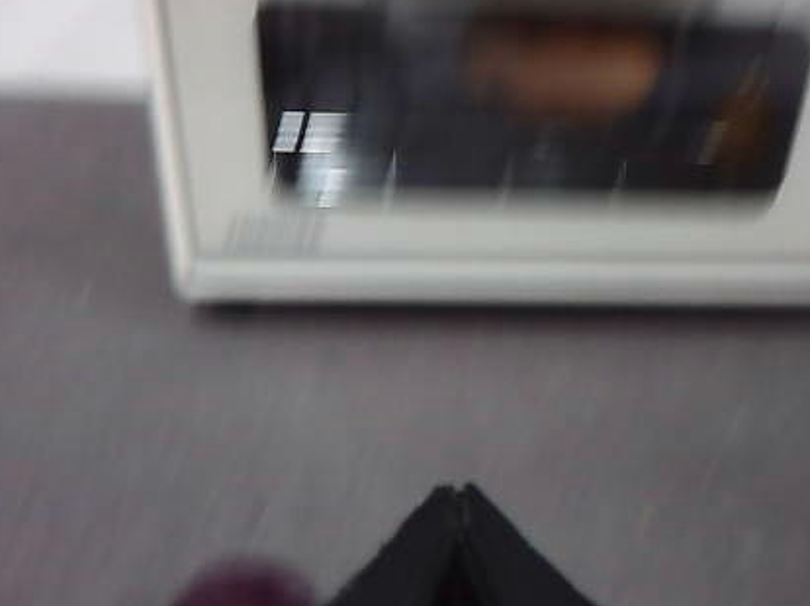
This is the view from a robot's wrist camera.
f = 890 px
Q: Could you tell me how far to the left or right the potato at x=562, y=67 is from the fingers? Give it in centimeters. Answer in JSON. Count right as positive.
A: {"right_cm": 4}
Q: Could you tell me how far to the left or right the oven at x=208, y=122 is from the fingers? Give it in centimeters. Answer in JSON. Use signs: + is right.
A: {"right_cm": -10}
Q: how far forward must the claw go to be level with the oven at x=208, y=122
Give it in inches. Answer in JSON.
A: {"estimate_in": 10}
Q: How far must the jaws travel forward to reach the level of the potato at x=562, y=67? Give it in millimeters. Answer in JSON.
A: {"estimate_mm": 266}
